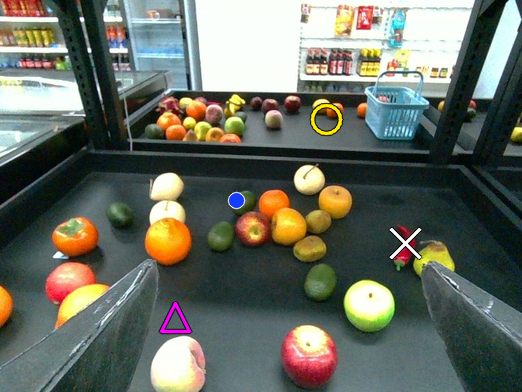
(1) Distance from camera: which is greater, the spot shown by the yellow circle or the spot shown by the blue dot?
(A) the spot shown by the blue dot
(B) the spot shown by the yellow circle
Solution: (B) the spot shown by the yellow circle
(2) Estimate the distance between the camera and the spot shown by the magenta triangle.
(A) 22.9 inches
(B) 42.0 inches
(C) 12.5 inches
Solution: (A) 22.9 inches
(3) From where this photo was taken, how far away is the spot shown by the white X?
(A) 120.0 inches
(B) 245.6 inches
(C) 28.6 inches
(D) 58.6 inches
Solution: (C) 28.6 inches
